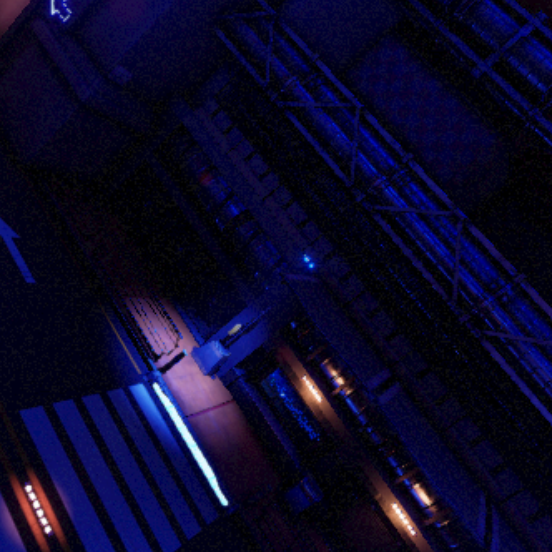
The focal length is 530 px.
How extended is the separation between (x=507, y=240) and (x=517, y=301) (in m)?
11.9

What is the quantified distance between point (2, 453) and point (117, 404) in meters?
4.25

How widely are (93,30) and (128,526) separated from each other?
16.9m

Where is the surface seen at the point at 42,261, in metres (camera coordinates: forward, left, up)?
(16.78, 7.64, 0.48)

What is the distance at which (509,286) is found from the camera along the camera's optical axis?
17057mm

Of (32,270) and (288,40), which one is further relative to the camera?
(288,40)

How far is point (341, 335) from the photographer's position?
1601cm

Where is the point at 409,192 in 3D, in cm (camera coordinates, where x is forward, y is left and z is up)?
(1831, -447, 289)

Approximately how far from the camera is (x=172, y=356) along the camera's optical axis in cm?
1906

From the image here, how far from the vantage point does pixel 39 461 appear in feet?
38.7

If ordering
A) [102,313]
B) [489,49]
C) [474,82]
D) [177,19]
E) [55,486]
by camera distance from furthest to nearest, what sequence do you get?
[474,82], [489,49], [177,19], [102,313], [55,486]

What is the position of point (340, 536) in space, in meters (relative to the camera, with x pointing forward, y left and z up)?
(19.65, -2.20, -9.26)

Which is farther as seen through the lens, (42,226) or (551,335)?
(42,226)

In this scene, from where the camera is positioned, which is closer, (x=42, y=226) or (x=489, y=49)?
(x=42, y=226)

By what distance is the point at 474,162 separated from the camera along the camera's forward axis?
2158 cm

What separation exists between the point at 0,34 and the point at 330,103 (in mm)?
15057

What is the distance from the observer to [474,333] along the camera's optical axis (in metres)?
16.3

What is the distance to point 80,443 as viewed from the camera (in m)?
13.1

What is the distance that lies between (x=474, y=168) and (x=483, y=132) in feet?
4.71

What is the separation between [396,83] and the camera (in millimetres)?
22453

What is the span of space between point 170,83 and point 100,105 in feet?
11.9

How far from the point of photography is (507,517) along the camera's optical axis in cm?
1718

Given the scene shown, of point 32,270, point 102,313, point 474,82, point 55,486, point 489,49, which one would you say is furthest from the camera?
point 474,82
